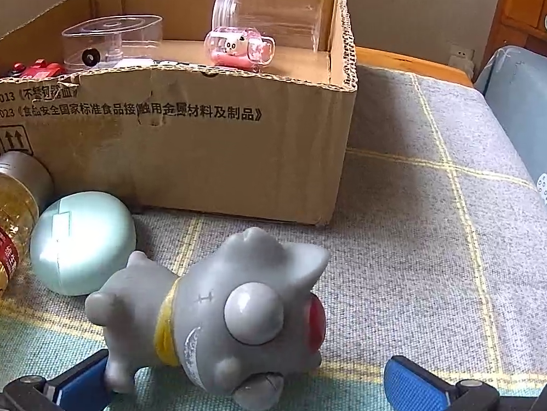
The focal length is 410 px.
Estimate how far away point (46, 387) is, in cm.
9.1
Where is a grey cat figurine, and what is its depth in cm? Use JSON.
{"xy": [224, 309], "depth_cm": 10.4}
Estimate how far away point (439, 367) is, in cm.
15.5
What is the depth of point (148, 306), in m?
0.115
